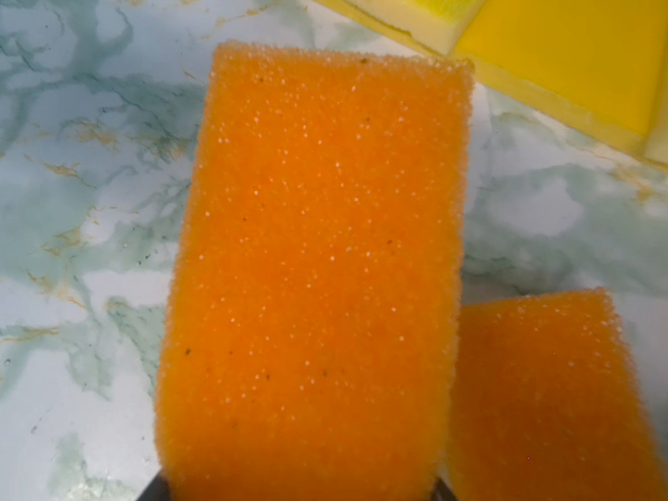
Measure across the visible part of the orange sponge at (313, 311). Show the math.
Real span ≈ 6.9 cm
Edge pixels: (171, 292), (456, 331)
Apparent span = √((456 - 171)² + (331 - 292)²) = 288 px
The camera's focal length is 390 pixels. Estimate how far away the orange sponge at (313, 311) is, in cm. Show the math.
Distance = focal length × real span / apparent span = 390 × 6.9 / 288 = 9.3 cm
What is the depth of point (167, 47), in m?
0.21
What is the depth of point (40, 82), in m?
0.21
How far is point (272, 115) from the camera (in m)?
0.11
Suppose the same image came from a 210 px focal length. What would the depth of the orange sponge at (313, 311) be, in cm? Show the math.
Distance = focal length × real span / apparent span = 210 × 6.9 / 288 = 5.0 cm
